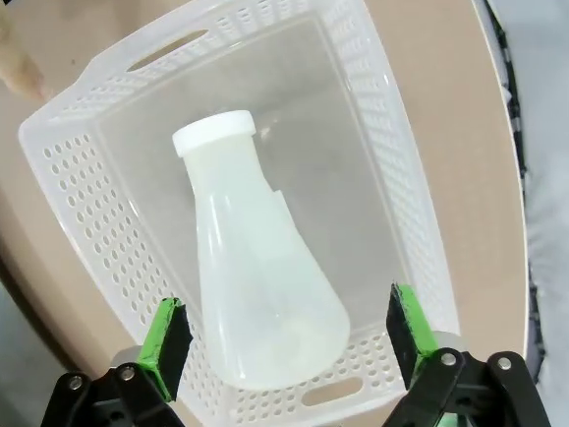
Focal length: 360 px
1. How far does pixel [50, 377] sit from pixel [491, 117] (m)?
0.532 metres
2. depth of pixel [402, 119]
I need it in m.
0.174 metres
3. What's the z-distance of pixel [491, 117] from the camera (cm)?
24.6 centimetres
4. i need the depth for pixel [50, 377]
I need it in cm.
33.1 centimetres
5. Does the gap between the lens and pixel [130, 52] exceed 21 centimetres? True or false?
false
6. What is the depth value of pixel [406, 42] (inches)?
9.0 inches
